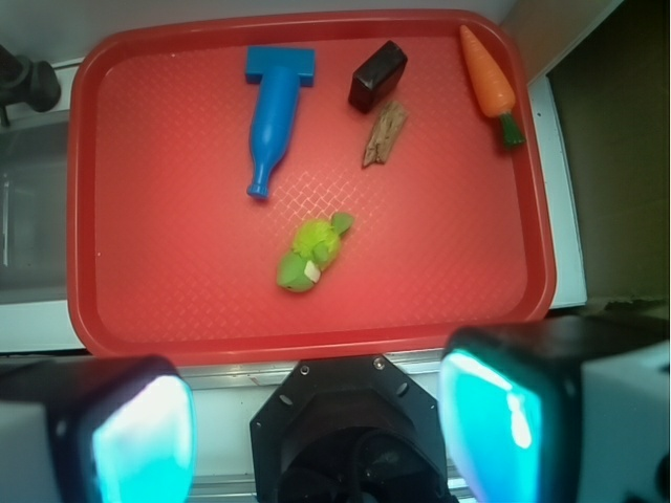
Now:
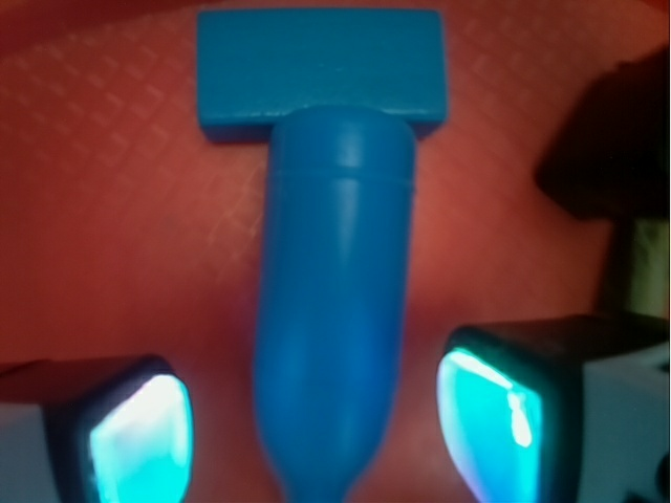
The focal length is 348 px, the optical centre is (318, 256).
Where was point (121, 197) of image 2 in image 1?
[231, 92]
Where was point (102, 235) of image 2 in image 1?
[223, 101]
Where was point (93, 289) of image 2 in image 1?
[217, 116]
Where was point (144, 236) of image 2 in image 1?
[235, 103]
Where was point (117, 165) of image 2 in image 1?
[231, 83]
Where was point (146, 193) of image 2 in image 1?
[238, 91]
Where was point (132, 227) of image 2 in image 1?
[232, 100]
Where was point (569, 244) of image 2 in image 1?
[371, 120]
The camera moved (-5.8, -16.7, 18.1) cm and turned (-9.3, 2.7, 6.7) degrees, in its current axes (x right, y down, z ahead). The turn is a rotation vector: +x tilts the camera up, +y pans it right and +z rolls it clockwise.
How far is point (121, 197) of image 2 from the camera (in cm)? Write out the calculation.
In image 1: (231, 92)
Lens distortion: small
With the camera's turn undone = (231, 92) rotated by (9.3, -2.7, -6.7) degrees = (180, 28)
Parallax in y = 28 - 197 = -169 px
Pixels from centre = 28 - 256 = -228 px
Depth = (focal length * move down - pixels from centre * move ahead) / parallax = (348 * (-16.7) - (-228) * 18.1) / (-169) = (-5811.6 - (-4126.8)) / (-169) = -1684.8 / (-169) = 10.0 cm
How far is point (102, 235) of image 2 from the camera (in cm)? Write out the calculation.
In image 1: (223, 101)
Lens distortion: too large to triangulate
Estimated depth ~ 9.1 cm
